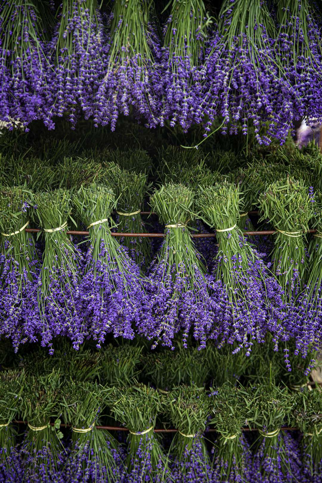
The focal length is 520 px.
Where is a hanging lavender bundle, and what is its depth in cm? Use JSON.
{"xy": [238, 275], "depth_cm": 118.3}
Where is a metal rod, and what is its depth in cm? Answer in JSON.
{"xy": [158, 235], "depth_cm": 120.5}
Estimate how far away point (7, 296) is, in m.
1.148
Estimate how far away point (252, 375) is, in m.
1.402
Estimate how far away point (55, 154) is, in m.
1.348
